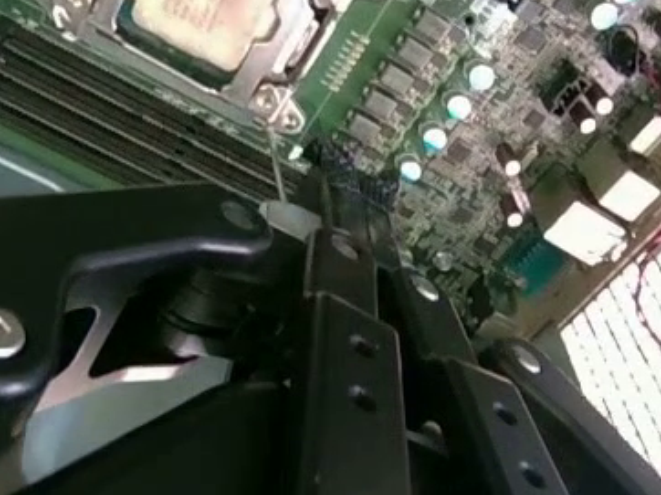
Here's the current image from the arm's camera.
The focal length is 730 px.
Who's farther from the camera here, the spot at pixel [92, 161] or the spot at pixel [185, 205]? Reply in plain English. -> The spot at pixel [92, 161].
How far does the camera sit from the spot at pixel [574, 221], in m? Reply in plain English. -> About 0.248 m from the camera.
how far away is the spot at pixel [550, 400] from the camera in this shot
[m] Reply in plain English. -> Depth: 0.110 m.
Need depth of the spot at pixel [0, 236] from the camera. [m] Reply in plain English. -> 0.083 m, roughly.
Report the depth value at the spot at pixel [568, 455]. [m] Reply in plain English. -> 0.103 m from the camera.
